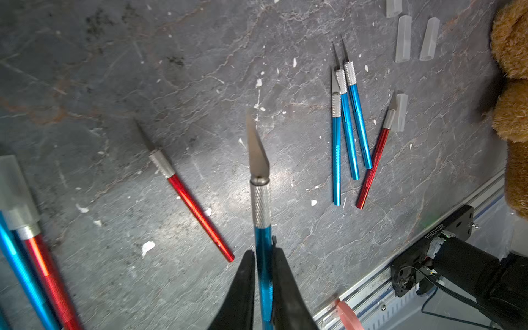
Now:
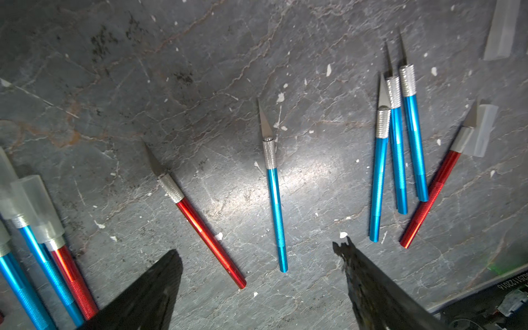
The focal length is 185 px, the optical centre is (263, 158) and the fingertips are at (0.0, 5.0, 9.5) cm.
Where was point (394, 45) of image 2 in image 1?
[339, 46]
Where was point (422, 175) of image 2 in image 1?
[366, 148]
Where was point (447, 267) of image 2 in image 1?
[391, 224]
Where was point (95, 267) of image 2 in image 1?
[73, 259]
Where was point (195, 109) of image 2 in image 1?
[186, 90]
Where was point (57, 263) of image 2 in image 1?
[30, 253]
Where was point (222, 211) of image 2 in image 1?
[210, 187]
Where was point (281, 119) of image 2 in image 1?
[260, 101]
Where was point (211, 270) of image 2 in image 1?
[201, 248]
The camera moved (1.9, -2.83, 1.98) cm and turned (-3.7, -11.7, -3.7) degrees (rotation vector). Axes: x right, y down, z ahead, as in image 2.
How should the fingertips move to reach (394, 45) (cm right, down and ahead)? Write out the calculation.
Same point in image 1: (339, 46)
Lens distortion: small, but non-square pixels can throw off triangulation
Depth ≈ 12.6 cm
Right of the camera ≈ 8.9 cm
Down from the camera ≈ -7.2 cm
From the fingertips = (right, down, depth) − fingertips = (8.9, -7.2, 12.6) − (0.0, 5.0, 9.5) = (8.9, -12.2, 3.1) cm
Between the fingers? no
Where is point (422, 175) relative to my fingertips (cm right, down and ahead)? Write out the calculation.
Same point in image 1: (366, 148)
Lens distortion: small
Without the rotation = (366, 148) rotated by (3.7, 11.7, 3.7) degrees = (424, 143)
Shift in y = 143 − 175 = -32 px
Pixels from centre = 143 − 158 = -15 px
Depth = (focal length × move down − pixels from centre × move ahead) / shift = (185 × (-2.83) − (-15) × 1.98) / (-32) = (-523.55 − (-29.7)) / (-32) = -493.85 / (-32) = 15.4 cm
Right of the camera = (x − centre x) × depth / focal length = (422 − 263) × 15.4 / 185 = 13.2 cm
Down from the camera = (y − centre y) × depth / focal length = (175 − 158) × 15.4 / 185 = 1.4 cm
From the fingertips = (right, down, depth) − fingertips = (13.2, 1.4, 15.4) − (0.0, 5.0, 9.5) = (13.2, -3.6, 5.9) cm
Between the fingers? no
